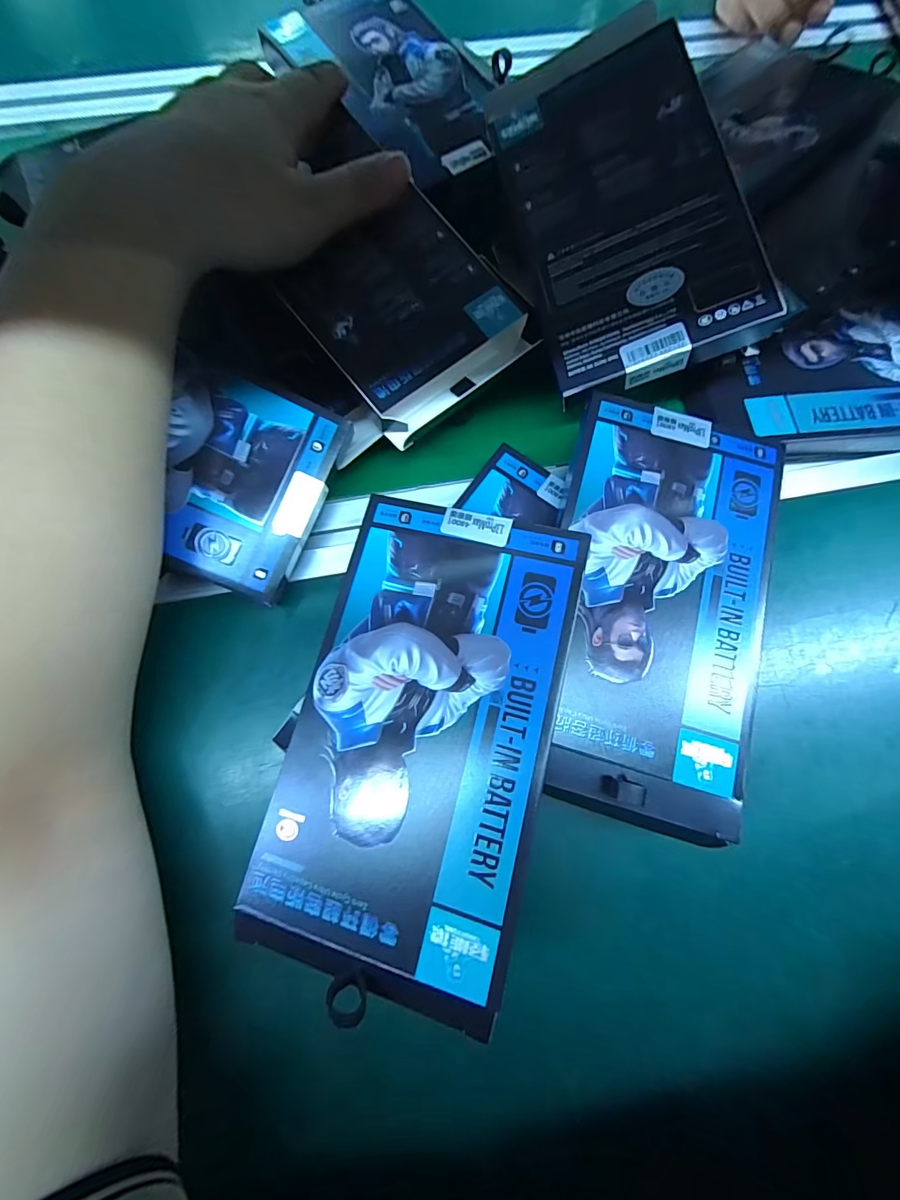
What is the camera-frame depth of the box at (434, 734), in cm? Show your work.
Opposite edges: (454, 509), (361, 989)
Physical size across the line of sight ≈ 17.9 cm
Apparent size = √((454 − 361)² + (989 − 509)²) = 489 px
Focal length ≈ 430 px
Distance = focal length × physical size / apparent size = 430 × 17.9 / 489 = 15.7 cm
